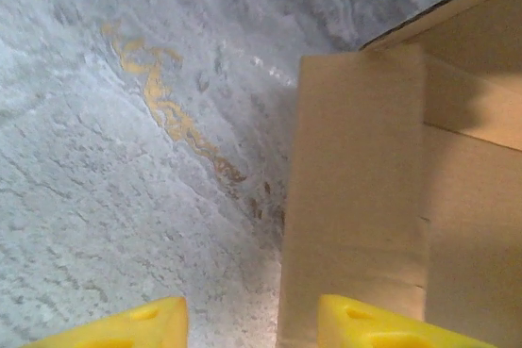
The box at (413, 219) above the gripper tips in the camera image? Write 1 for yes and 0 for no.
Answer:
1.
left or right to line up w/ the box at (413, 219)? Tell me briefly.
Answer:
Should be right.
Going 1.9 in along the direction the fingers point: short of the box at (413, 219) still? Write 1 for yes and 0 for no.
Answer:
0
